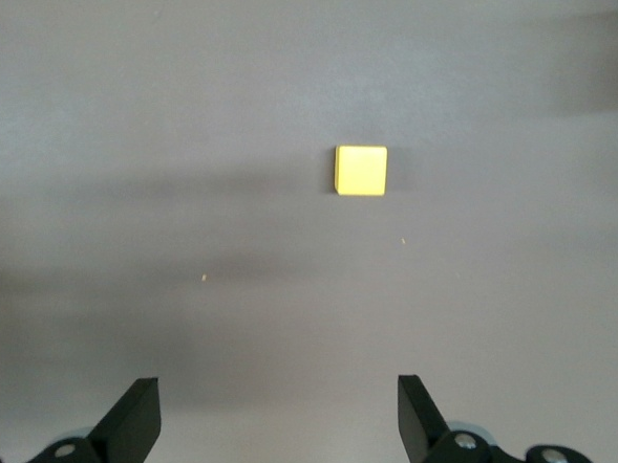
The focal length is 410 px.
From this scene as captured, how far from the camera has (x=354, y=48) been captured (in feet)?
1.429

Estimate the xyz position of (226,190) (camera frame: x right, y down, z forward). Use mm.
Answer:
(-96, -48, 470)

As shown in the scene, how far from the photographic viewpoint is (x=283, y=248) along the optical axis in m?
0.486

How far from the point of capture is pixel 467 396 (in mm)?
529

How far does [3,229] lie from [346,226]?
0.412 m

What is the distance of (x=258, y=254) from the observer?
1.597 feet

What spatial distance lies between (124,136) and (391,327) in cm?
39.0

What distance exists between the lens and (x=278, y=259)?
0.488m

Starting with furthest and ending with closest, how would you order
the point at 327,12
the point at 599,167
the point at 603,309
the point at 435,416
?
the point at 603,309, the point at 599,167, the point at 327,12, the point at 435,416

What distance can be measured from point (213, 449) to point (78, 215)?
0.358 m

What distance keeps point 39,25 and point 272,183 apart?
0.299 m

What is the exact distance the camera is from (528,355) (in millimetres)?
515

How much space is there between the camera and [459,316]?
1.652 ft

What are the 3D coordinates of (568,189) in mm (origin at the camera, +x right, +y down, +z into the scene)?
(299, -49, 467)

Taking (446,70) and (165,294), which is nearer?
(446,70)

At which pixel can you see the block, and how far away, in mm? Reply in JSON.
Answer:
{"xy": [361, 172], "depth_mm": 415}

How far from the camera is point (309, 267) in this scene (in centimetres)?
49.0

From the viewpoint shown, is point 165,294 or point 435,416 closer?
point 435,416
